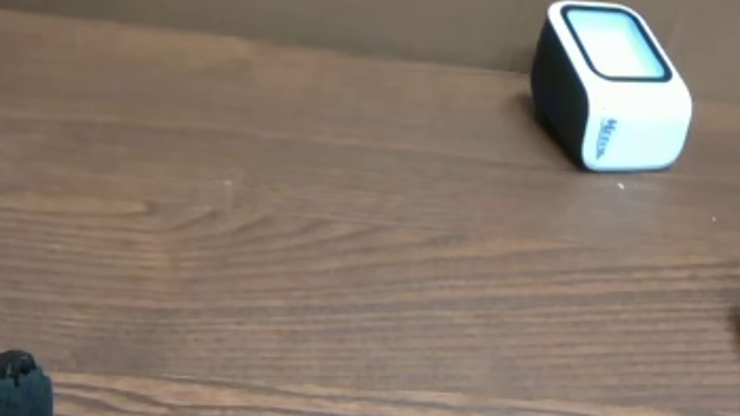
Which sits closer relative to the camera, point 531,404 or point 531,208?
point 531,404

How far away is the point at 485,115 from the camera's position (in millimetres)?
541

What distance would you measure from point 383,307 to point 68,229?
170 mm

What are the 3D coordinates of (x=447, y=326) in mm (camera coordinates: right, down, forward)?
(39, 58, 346)

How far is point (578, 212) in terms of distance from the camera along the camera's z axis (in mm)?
447

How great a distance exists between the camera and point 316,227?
397 millimetres

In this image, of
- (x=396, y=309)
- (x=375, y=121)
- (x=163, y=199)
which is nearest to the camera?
(x=396, y=309)

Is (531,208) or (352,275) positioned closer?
(352,275)

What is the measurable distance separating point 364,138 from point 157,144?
13.9 cm

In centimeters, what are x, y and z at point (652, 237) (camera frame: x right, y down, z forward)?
(18.0, 1.9, 43.3)

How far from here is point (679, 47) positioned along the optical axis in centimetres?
61.5

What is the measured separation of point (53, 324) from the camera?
0.32m

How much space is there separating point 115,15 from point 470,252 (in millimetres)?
403

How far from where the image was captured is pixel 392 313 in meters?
0.35

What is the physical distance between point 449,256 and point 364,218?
0.06m

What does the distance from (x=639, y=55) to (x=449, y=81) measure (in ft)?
0.52

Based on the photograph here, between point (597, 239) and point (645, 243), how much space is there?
3.2 cm

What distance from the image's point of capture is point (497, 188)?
0.46 metres

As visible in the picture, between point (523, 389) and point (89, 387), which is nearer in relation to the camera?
point (89, 387)

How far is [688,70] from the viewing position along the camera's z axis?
62.7 cm

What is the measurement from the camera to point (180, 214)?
0.39 meters

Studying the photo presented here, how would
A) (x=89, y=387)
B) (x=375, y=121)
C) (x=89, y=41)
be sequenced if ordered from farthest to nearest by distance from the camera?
(x=89, y=41)
(x=375, y=121)
(x=89, y=387)

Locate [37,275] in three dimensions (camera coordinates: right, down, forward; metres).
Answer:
(-0.159, 0.032, 0.338)
